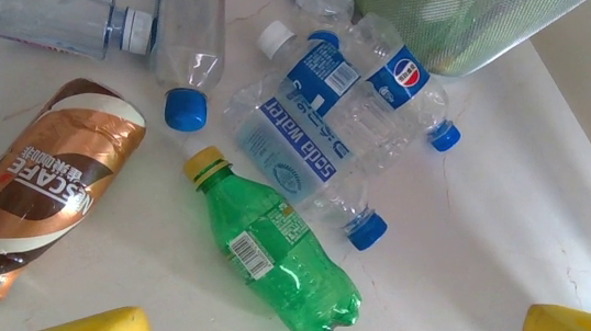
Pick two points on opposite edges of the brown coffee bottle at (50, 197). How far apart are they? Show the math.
True size: about 5.4 cm
Edges: (3, 158), (79, 222)
Size in pixels = sqrt((79 - 3)^2 + (222 - 158)^2) = 99 px
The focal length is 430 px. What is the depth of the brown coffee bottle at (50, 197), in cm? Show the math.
Distance = focal length * true size / size in pixels = 430 * 5.4 / 99 = 23.5 cm
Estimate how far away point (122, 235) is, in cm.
30.1
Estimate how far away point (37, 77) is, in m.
0.313
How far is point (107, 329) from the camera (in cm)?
7.9
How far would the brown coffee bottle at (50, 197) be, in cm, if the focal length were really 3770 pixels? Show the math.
Distance = focal length * true size / size in pixels = 3770 * 5.4 / 99 = 205.6 cm
